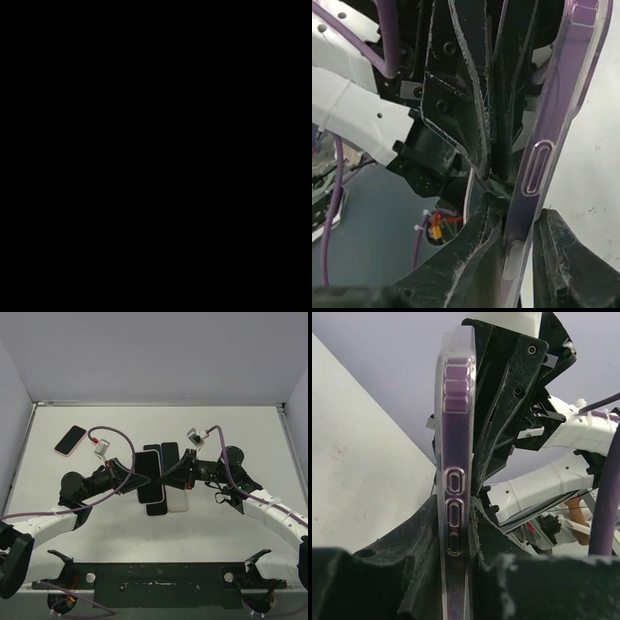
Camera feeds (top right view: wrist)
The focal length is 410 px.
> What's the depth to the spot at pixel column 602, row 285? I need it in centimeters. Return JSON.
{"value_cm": 7.3}
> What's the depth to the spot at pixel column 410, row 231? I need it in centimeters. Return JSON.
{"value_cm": 66.5}
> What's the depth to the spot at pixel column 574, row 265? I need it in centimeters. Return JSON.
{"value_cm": 8.6}
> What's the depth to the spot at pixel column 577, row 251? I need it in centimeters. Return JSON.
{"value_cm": 9.5}
